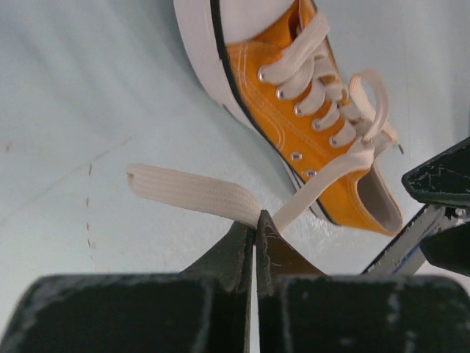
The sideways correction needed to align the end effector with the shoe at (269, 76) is 0.8 cm to the right.
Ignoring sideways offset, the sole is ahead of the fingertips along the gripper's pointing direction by 7.5 cm.
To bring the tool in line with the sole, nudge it left.
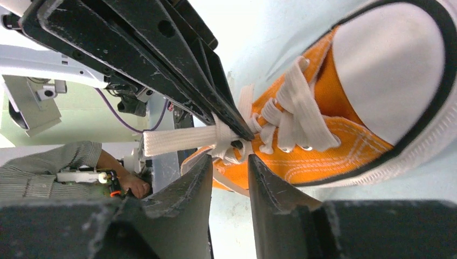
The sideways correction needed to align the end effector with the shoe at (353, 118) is 6.0 cm to the right.
